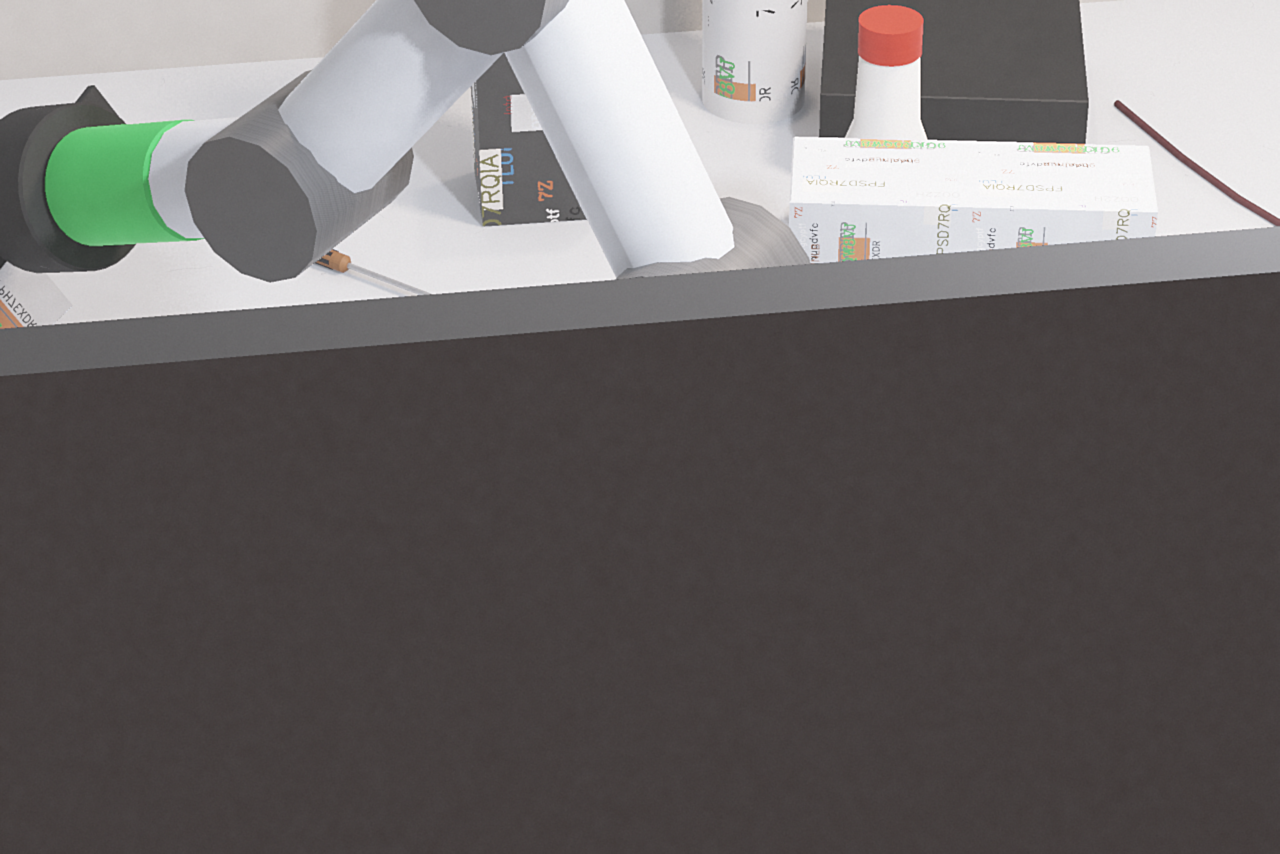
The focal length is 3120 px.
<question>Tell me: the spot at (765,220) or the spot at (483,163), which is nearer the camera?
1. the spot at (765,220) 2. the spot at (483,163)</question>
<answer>1. the spot at (765,220)</answer>
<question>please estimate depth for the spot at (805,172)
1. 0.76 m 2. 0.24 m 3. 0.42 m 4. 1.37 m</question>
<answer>4. 1.37 m</answer>
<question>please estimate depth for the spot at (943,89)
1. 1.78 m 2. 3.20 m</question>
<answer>1. 1.78 m</answer>
